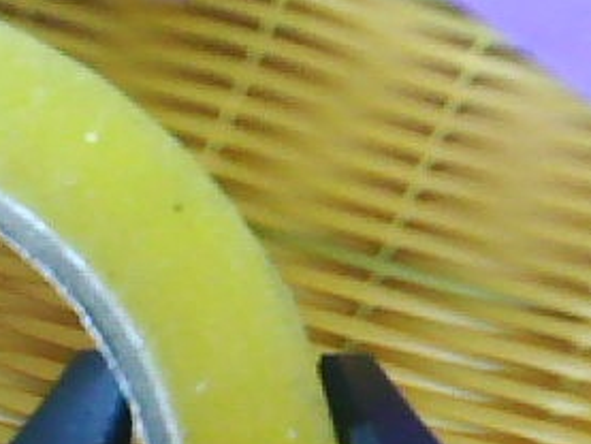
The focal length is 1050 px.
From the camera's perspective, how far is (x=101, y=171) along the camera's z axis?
0.09 metres

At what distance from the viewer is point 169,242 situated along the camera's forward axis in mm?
86

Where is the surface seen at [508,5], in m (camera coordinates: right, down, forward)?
(0.034, -0.034, 0.168)

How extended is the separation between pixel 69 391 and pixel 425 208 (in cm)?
9.6

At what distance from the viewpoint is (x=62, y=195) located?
0.275 feet

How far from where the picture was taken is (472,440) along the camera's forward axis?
172 millimetres

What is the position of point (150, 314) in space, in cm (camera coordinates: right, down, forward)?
(-1.2, 0.8, 8.5)

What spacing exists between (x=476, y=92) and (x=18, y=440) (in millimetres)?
116

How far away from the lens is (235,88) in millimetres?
175

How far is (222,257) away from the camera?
0.285ft

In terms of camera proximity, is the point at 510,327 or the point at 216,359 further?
the point at 510,327

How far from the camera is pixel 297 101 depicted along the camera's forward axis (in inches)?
6.93

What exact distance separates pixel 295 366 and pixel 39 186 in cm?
2.6

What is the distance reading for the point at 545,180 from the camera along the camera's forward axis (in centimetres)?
17.9

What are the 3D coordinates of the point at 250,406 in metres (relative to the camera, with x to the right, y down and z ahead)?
(-0.004, 0.015, 0.086)

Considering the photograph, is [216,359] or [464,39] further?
[464,39]

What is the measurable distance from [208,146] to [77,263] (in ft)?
0.30

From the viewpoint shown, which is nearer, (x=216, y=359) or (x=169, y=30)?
(x=216, y=359)

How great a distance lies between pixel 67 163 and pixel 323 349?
0.09 m

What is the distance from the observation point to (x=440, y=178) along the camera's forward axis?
0.18 meters
